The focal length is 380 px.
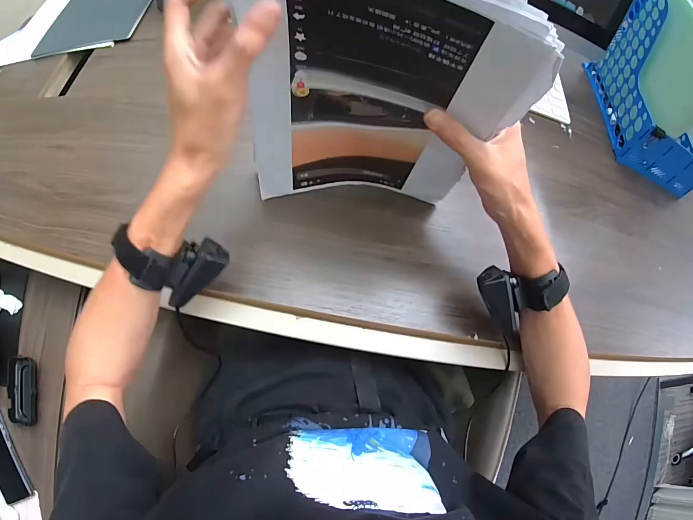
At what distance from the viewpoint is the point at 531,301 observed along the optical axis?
353 millimetres

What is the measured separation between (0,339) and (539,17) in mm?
769

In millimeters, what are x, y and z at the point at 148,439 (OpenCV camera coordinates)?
(-271, 260, 441)

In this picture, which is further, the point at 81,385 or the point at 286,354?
the point at 286,354

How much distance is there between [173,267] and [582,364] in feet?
1.436

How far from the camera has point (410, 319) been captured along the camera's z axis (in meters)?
0.412

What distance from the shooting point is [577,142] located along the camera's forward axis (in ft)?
1.850

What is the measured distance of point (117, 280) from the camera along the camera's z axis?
0.263 meters

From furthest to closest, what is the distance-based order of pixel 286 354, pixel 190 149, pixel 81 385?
1. pixel 286 354
2. pixel 81 385
3. pixel 190 149

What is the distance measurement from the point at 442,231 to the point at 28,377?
637mm

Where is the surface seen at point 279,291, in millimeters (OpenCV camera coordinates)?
(-72, 35, 405)

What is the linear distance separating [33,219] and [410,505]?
0.561m

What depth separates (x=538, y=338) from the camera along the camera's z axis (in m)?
0.360

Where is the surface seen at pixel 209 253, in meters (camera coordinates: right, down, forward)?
(-0.118, -0.006, 0.311)

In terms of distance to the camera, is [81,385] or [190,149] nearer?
[190,149]

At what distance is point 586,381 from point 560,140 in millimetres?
398

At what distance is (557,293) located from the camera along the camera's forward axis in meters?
0.327

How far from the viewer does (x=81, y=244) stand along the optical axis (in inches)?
14.78

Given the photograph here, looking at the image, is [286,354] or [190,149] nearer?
[190,149]

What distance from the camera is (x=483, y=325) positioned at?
1.390 feet

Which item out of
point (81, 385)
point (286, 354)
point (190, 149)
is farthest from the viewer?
point (286, 354)

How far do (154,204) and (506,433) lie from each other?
56.5cm

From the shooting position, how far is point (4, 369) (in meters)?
0.405
